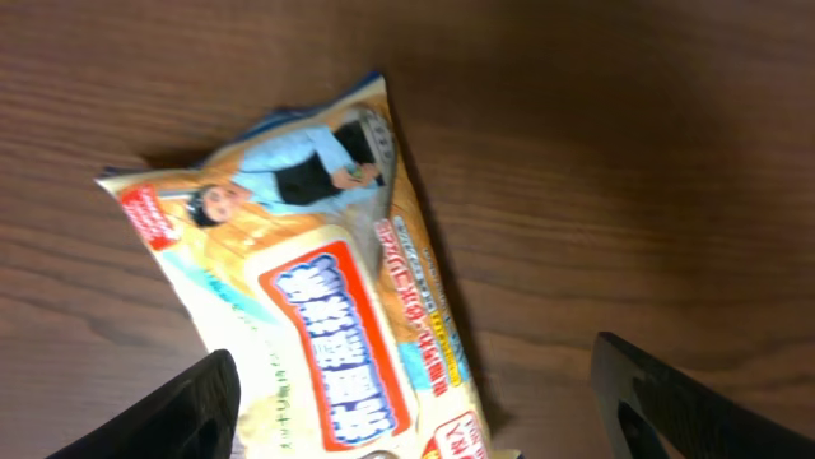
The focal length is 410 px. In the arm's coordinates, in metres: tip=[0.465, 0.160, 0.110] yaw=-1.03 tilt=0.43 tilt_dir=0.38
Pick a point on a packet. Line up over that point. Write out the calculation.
Packet: pixel (282, 228)
Where the gripper would land: (390, 310)
Error right in the picture ≈ -0.043 m
Error up in the picture ≈ 0.034 m
Picture right, in the arm's axes = (cos(yaw), sin(yaw)) = (cos(-1.03), sin(-1.03)) = (0.515, -0.857)
Picture up, in the arm's axes = (-sin(yaw), cos(yaw)) = (0.857, 0.515)
Move = error right · picture right + error up · picture up = -0.043 · (0.515, -0.857) + 0.034 · (0.857, 0.515) = (0.007, 0.054) m
New position = tip + move = (0.465, 0.160) + (0.007, 0.054) = (0.472, 0.214) m
Distance to move = √(0.007² + 0.054²) = 0.054 m
Lined up before moving (within 0.02 m)? 0.054 ≥ 0.02, so no
